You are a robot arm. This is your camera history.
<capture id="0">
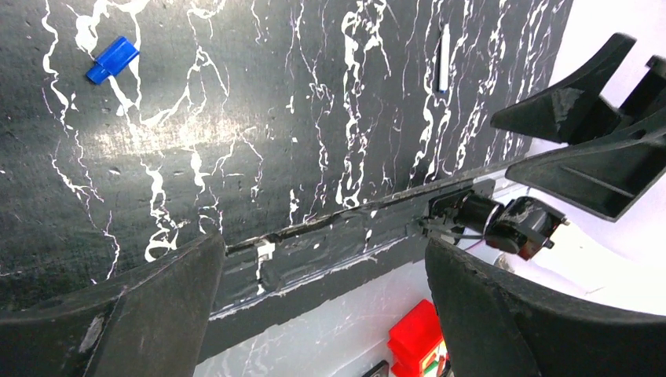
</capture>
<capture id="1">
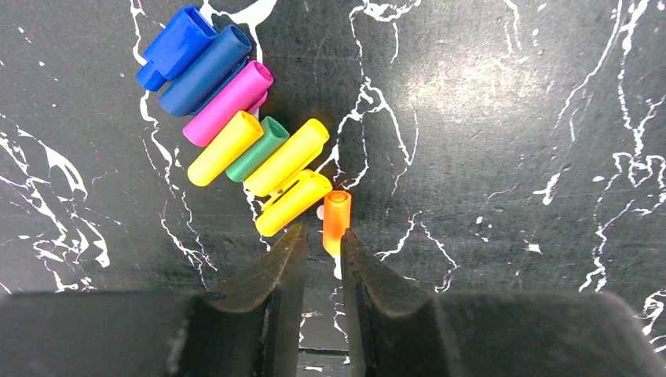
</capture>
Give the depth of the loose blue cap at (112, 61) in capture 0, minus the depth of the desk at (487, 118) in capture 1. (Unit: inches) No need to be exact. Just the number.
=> 3
